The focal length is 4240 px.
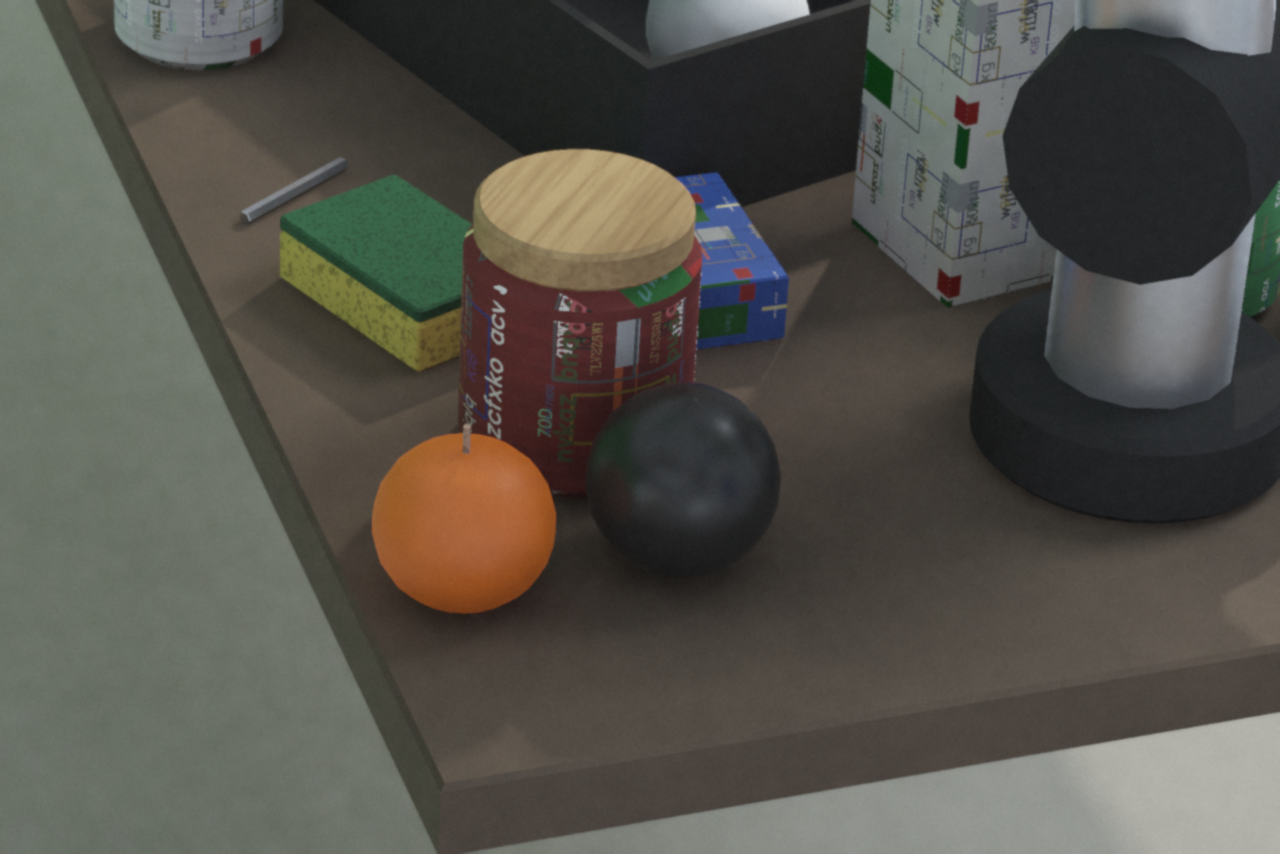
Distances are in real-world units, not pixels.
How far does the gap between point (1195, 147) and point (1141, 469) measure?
12.6 centimetres

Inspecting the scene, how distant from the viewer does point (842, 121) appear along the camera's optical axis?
5.517ft

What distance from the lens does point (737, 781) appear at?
4.550ft

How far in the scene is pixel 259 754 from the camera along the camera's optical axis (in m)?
2.481

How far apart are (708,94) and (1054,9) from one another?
146 mm

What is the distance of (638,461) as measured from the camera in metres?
1.414

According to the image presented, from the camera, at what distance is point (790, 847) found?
2.432 m

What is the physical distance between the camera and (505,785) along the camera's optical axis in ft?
4.447

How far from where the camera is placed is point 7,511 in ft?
8.796

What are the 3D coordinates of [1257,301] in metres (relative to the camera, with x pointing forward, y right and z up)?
(1.605, 0.234, 0.048)

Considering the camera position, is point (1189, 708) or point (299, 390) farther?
point (299, 390)

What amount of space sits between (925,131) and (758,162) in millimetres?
92

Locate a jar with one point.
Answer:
(574, 301)

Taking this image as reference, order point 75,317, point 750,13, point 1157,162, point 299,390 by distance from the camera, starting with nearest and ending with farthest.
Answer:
point 1157,162 → point 299,390 → point 750,13 → point 75,317

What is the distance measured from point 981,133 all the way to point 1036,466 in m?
0.148

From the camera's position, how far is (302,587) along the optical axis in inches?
103.40

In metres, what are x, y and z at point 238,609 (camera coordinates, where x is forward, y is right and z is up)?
(2.603, -0.247, -0.112)

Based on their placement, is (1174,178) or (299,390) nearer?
(1174,178)
